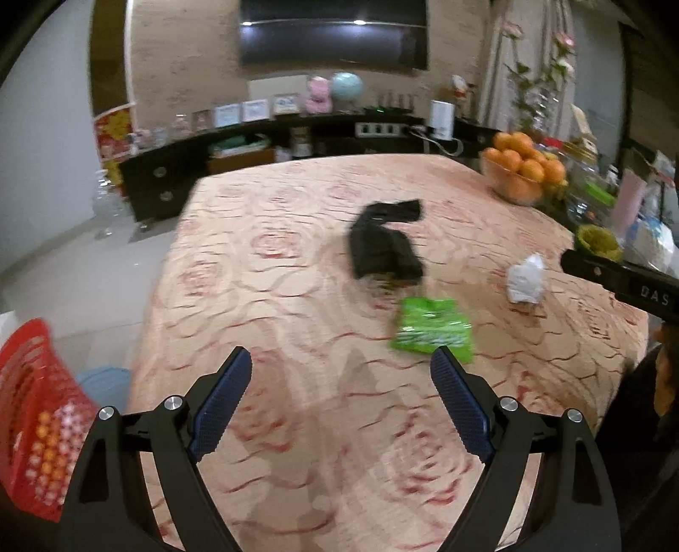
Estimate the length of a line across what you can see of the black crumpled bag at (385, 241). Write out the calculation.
Real size ≈ 6.8 cm
Opposite edges: (385, 202), (386, 274)
Size in the image = √((386 − 385)² + (274 − 202)²) = 72 px
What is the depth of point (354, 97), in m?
1.20
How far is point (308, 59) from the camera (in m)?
1.14
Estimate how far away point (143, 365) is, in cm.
16.6
